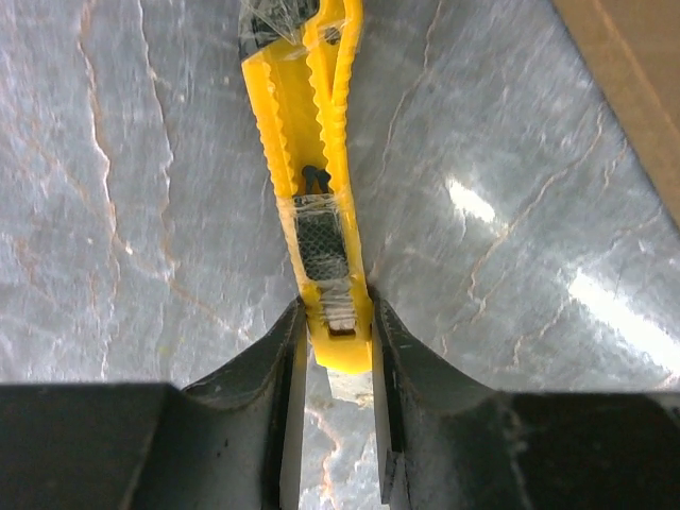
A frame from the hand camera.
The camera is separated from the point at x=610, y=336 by 151 mm.
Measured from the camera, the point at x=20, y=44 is 118 mm away.
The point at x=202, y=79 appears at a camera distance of 119 mm.
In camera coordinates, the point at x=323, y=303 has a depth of 138 mm.
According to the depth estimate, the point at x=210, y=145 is 128 mm from the camera.
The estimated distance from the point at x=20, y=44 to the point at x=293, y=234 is 95 mm.
